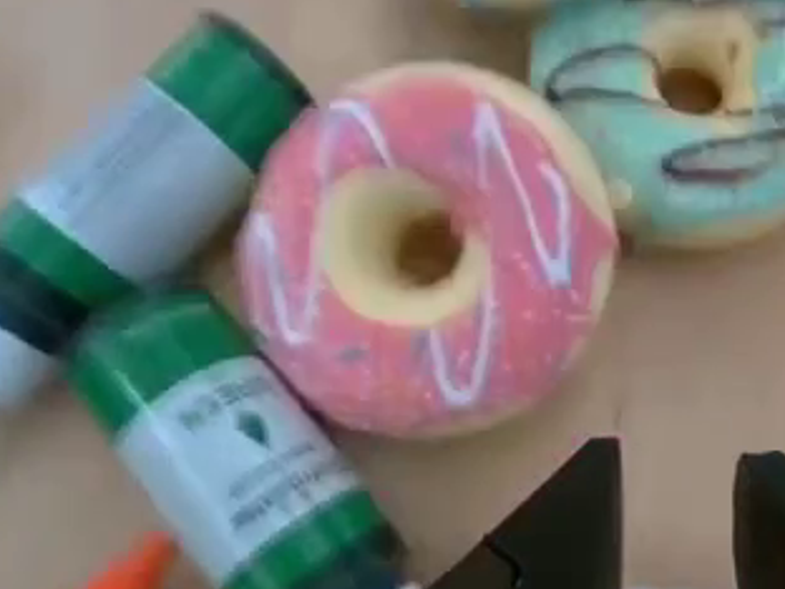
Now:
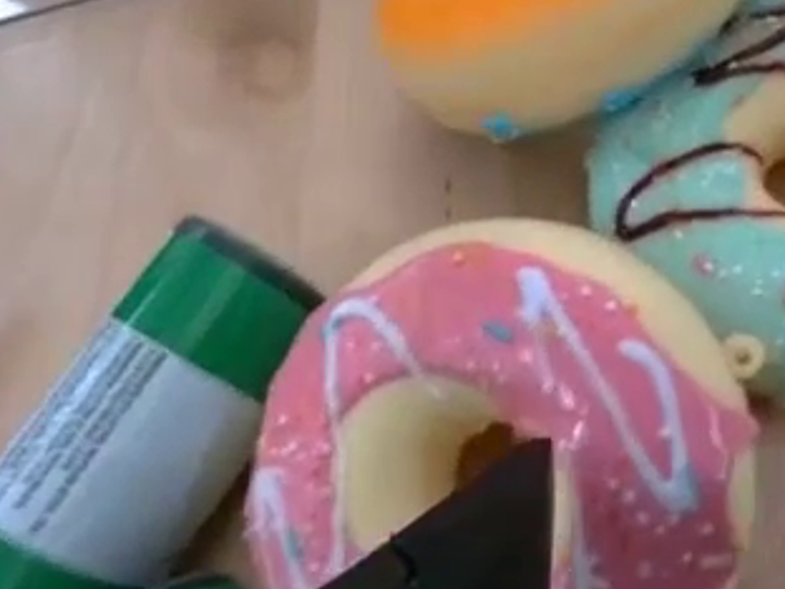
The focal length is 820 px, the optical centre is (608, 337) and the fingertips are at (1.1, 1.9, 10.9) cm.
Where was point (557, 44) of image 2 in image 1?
out of view
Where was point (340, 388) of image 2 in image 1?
[330, 163]
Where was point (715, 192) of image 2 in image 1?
[621, 80]
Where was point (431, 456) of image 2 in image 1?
[391, 223]
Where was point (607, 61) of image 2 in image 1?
out of view
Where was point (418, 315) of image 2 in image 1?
[396, 121]
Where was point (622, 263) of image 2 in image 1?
[548, 115]
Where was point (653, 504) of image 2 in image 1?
[541, 272]
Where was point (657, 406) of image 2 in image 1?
[556, 212]
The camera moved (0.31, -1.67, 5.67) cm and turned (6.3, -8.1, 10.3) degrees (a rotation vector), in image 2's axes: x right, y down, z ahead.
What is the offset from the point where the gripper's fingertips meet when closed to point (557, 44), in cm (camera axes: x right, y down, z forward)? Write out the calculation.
Match in image 1: out of view, so can't triangulate
Estimated depth ≈ 13.6 cm
Right of the camera = (x - centre x) × depth / focal length = (557 - 608) × 13.6 / 820 = -0.8 cm
Down from the camera = (y - centre y) × depth / focal length = (44 - 337) × 13.6 / 820 = -4.9 cm
From the fingertips = (right, down, depth) - fingertips = (-0.8, -4.9, 13.6) - (1.1, 1.9, 10.9) = (-1.9, -6.8, 2.7) cm
Is that point where the fingertips would close? no
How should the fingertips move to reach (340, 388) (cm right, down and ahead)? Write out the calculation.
Match in image 1: (330, 163)
Lens distortion: small
Without the rotation = (330, 163) rotated by (-6.3, 8.1, -10.3) degrees = (439, 299)
Parallax in x = 439 - 340 = 99 px
Pixels from centre = 439 - 608 = -169 px
Depth = (focal length × move right - pixels from centre × move ahead) / parallax = (820 × 0.31 - (-169) × 5.67) / 99 = (254.2 - (-958.23)) / 99 = 1212.43 / 99 = 12.2 cm
Right of the camera = (x - centre x) × depth / focal length = (340 - 608) × 12.2 / 820 = -4.0 cm
Down from the camera = (y - centre y) × depth / focal length = (388 - 337) × 12.2 / 820 = 0.8 cm
From the fingertips = (right, down, depth) - fingertips = (-4.0, 0.8, 12.2) - (1.1, 1.9, 10.9) = (-5.1, -1.1, 1.3) cm
Is that point where the fingertips would close? no
